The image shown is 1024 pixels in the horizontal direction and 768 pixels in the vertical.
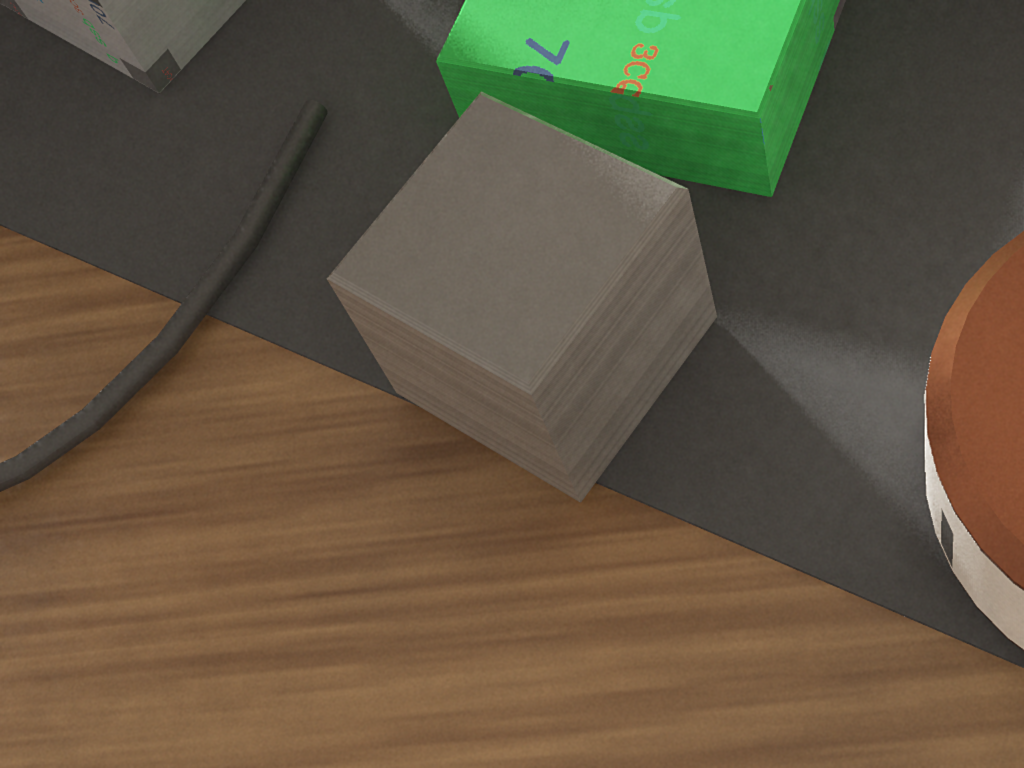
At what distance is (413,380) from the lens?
312 millimetres

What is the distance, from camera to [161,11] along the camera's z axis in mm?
372

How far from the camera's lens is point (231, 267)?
350mm

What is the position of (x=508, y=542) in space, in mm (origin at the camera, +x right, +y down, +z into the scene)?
(-1, 30, 310)

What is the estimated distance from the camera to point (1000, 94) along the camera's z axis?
0.331 metres

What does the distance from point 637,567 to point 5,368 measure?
0.495 feet

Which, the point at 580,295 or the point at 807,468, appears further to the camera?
the point at 807,468

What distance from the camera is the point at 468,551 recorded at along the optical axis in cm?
31.1

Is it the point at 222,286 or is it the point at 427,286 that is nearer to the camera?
the point at 427,286

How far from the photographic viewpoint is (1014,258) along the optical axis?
27.4 cm

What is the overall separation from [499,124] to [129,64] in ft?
0.406

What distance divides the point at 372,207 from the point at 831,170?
99 millimetres

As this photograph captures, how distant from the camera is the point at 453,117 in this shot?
36.1 cm

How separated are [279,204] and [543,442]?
0.104 m

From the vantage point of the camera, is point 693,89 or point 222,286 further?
point 222,286

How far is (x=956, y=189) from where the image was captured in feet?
1.061

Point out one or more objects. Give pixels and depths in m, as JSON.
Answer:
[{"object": "block", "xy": [531, 291], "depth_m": 0.278}]

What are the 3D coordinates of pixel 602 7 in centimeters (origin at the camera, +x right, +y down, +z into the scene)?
(1.8, -7.7, 32.9)
